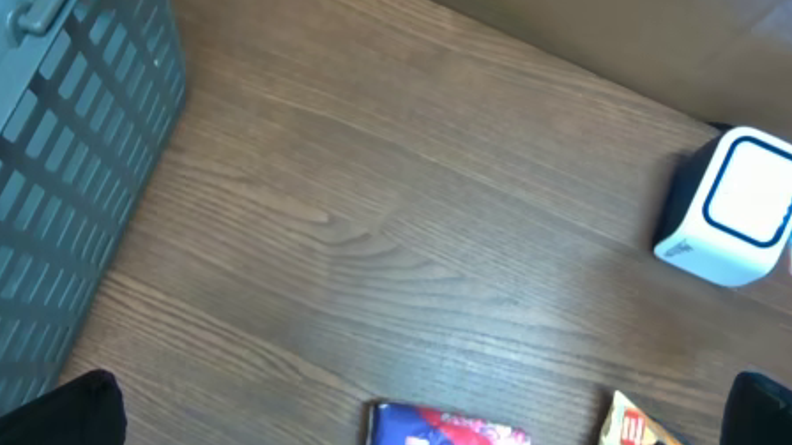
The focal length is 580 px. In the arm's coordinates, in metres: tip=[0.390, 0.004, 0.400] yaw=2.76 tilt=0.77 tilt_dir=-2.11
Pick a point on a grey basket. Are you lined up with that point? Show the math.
Grey basket: pixel (16, 59)
Spot straight below the gripper: (336, 384)
Error right in the picture ≈ -0.154 m
Error up in the picture ≈ 0.136 m
Picture right, in the arm's axes = (cos(yaw), sin(yaw)) = (cos(2.76), sin(2.76)) = (-0.928, 0.372)
Picture up, in the arm's axes = (-sin(yaw), cos(yaw)) = (-0.372, -0.928)
Move = error right × picture right + error up × picture up = -0.154 × (-0.928, 0.372) + 0.136 × (-0.372, -0.928) = (0.092, -0.183) m
Goal = tip + move = (0.390, 0.004) + (0.092, -0.183) = (0.482, -0.179) m
Distance to move = √(0.092² + (-0.183)²) = 0.205 m
Lined up (within 0.02 m)? 0.205 ≥ 0.02, so no
